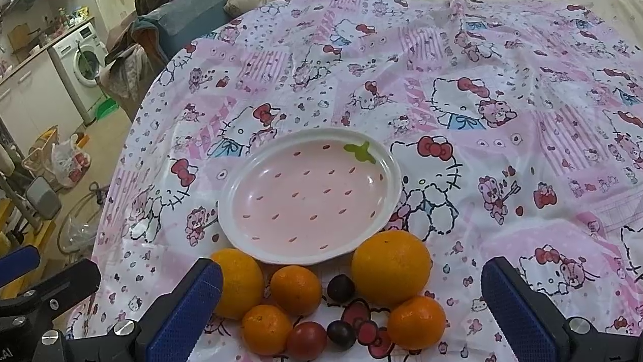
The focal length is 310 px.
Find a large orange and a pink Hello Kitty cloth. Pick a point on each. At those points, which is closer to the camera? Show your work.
Large orange: at (391, 265), depth ≈ 22.6 cm
Pink Hello Kitty cloth: at (541, 142), depth ≈ 32.8 cm
Comparison: 22.6 < 32.8
Closer: large orange
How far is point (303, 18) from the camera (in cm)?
70.9
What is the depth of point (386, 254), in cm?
23.2
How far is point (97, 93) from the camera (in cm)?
205.1
